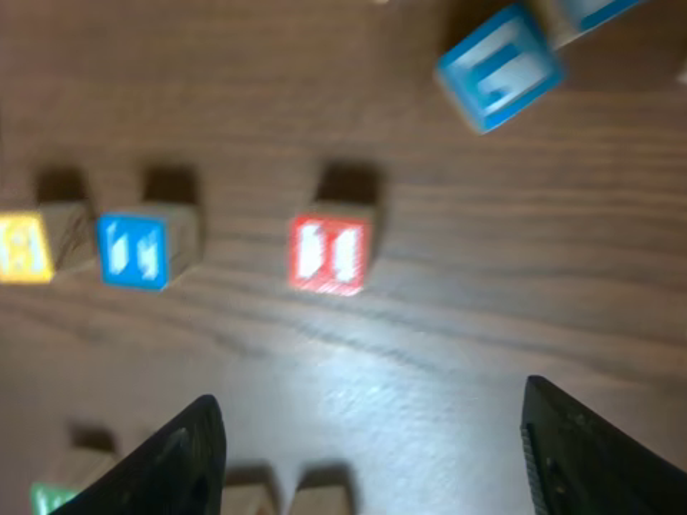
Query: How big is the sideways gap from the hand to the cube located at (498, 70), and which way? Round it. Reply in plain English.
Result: I'd say 2 in right.
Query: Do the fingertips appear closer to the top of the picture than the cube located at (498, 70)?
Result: No.
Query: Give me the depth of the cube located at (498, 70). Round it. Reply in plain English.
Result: 6 in or so.
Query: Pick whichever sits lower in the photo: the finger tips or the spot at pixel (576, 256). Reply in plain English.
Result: In the photo, the finger tips appear lower than the spot at pixel (576, 256).
